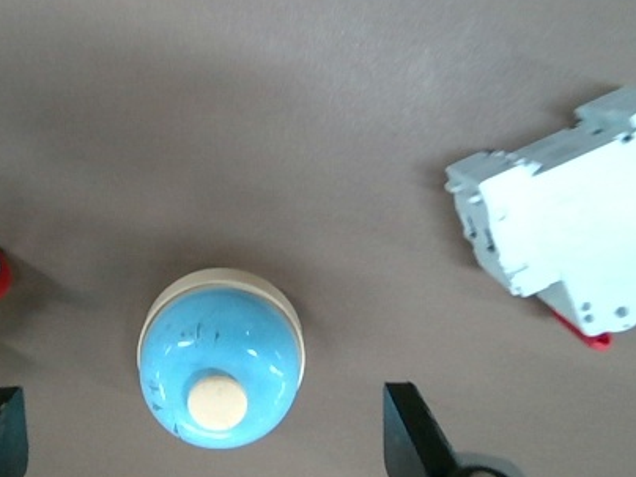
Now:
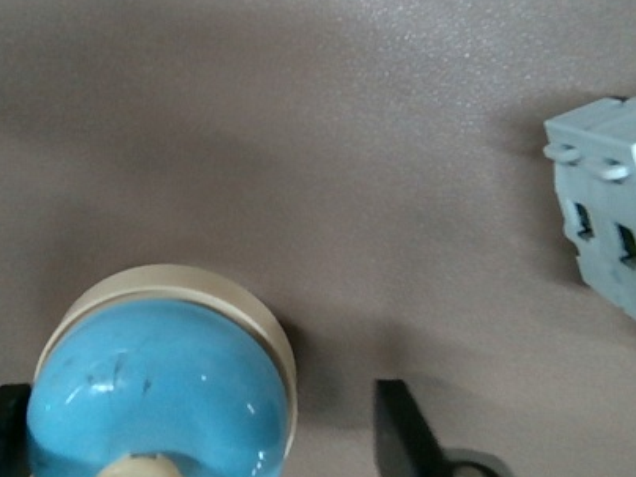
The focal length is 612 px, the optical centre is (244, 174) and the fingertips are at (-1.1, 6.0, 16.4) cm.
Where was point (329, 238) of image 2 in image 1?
[319, 245]
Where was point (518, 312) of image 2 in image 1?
[439, 286]
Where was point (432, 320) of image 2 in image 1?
[386, 294]
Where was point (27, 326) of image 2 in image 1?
[129, 313]
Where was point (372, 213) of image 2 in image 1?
[345, 228]
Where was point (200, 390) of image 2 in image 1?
[247, 339]
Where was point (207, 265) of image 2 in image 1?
[243, 267]
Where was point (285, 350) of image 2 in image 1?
[295, 318]
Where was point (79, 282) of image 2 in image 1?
[162, 282]
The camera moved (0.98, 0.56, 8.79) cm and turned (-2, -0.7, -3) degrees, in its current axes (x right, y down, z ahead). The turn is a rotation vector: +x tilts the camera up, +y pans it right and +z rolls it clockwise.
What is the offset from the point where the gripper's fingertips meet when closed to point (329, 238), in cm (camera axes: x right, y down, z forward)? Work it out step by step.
Match in image 1: (319, 245)
Lens distortion: small, but there's too little parallax to triangulate reliably
Depth by eye ≈ 14.6 cm
Right of the camera = (x − centre x) × depth ÷ focal length = (329 − 244) × 14.6 ÷ 612 = 2.0 cm
Down from the camera = (y − centre y) × depth ÷ focal length = (238 − 174) × 14.6 ÷ 612 = 1.5 cm
From the fingertips = (right, down, depth) − fingertips = (2.0, 1.5, 14.6) − (-1.1, 6.0, 16.4) = (3.1, -4.5, -1.8) cm
Is that point where the fingertips would close? no
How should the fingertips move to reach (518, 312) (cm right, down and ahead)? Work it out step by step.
Match in image 1: (439, 286)
Lens distortion: small
Without the rotation = (439, 286) rotated by (2, 0.7, 3) degrees = (440, 275)
Shift in x = 440 − 518 = -78 px
Pixels from centre = 440 − 244 = 196 px
Depth = (focal length × move right − pixels from centre × move ahead) ÷ shift = (612 × 0.98 − 196 × 8.79) ÷ (-78) = (599.76 − 1722.84) ÷ (-78) = -1123.08 ÷ (-78) = 14.4 cm
Right of the camera = (x − centre x) × depth ÷ focal length = (518 − 244) × 14.4 ÷ 612 = 6.4 cm
Down from the camera = (y − centre y) × depth ÷ focal length = (312 − 174) × 14.4 ÷ 612 = 3.2 cm
From the fingertips = (right, down, depth) − fingertips = (6.4, 3.2, 14.4) − (-1.1, 6.0, 16.4) = (7.5, -2.8, -2.0) cm
Is that point where the fingertips would close? no
